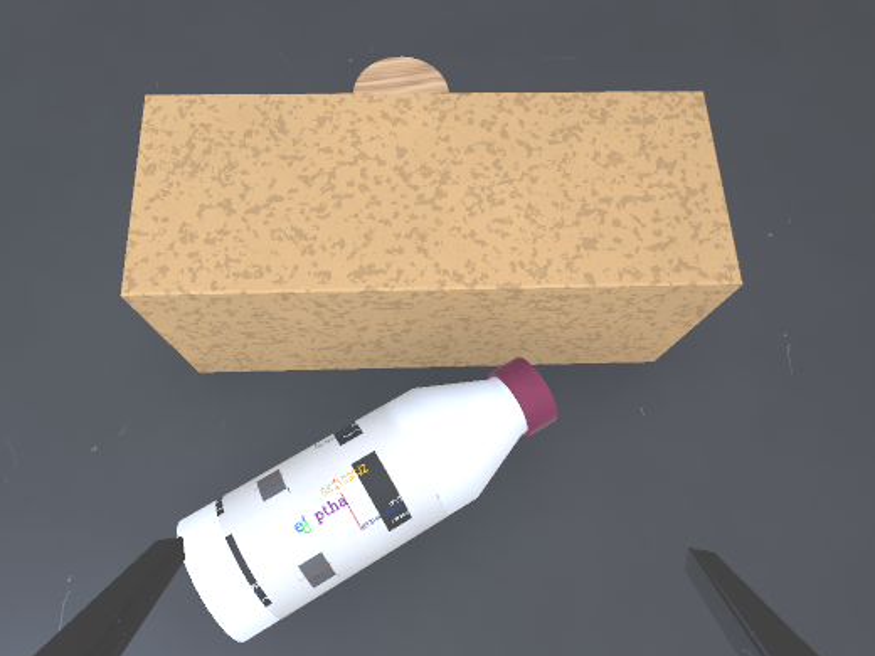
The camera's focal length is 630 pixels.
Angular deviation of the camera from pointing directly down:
22 degrees
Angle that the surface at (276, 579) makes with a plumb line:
56 degrees
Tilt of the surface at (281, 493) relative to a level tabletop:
26 degrees
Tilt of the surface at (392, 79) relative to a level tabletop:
0 degrees
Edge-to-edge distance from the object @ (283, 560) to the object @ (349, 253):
0.5 cm
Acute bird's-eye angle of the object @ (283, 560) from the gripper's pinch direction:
32 degrees
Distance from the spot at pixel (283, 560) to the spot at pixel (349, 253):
10.6 cm
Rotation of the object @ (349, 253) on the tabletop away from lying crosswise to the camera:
2 degrees
